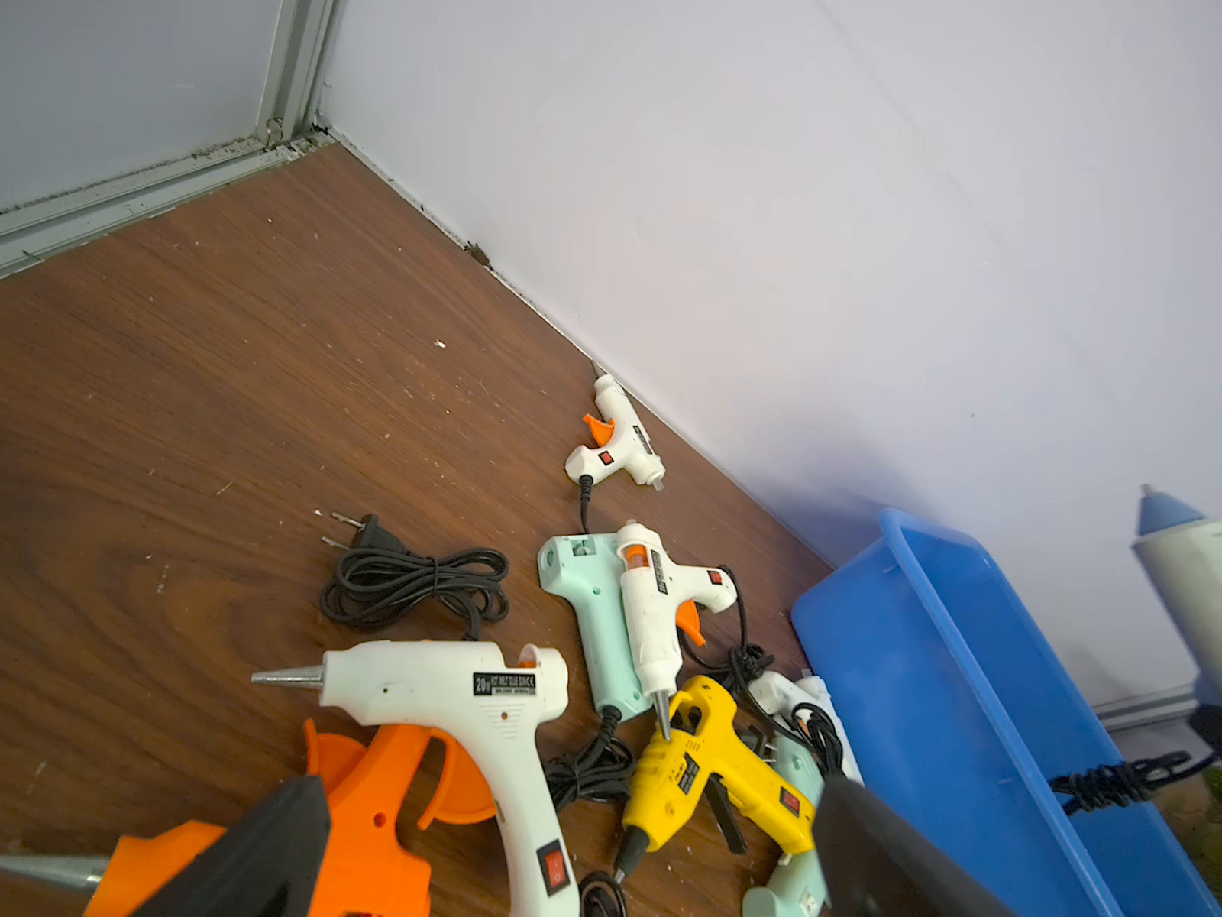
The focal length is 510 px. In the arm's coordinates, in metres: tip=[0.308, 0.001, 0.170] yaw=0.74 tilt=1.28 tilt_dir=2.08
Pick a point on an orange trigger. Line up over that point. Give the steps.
Orange trigger: pixel (463, 786)
Spot straight below the gripper: (307, 892)
Gap right in the picture ~ 0.042 m
Gap up in the picture ~ 0.032 m
Picture right, in the arm's axes = (cos(yaw), sin(yaw)) = (cos(0.74), sin(0.74)) = (0.738, 0.674)
Picture up, in the arm's axes = (-sin(yaw), cos(yaw)) = (-0.674, 0.738)
Move = gap right * picture right + gap up * picture up = 0.042 * (0.738, 0.674) + 0.032 * (-0.674, 0.738) = (0.009, 0.052) m
New position = tip + move = (0.308, 0.001) + (0.009, 0.052) = (0.317, 0.053) m
Distance to move = sqrt(0.009**2 + 0.052**2) = 0.053 m
Lined up before the move (within 0.02 m)? 0.053 >= 0.02, so no
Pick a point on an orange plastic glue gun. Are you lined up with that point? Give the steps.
Orange plastic glue gun: pixel (374, 827)
Spot straight below the gripper: (307, 892)
Gap right in the picture ~ 0.013 m
Gap up in the picture ~ 0.018 m
Picture right, in the arm's axes = (cos(yaw), sin(yaw)) = (cos(0.74), sin(0.74)) = (0.738, 0.674)
Picture up, in the arm's axes = (-sin(yaw), cos(yaw)) = (-0.674, 0.738)
Move = gap right * picture right + gap up * picture up = 0.013 * (0.738, 0.674) + 0.018 * (-0.674, 0.738) = (-0.003, 0.022) m
New position = tip + move = (0.308, 0.001) + (-0.003, 0.022) = (0.305, 0.023) m
Distance to move = sqrt((-0.003)**2 + 0.022**2) = 0.022 m
Lined up (within 0.02 m)? 0.022 >= 0.02, so no
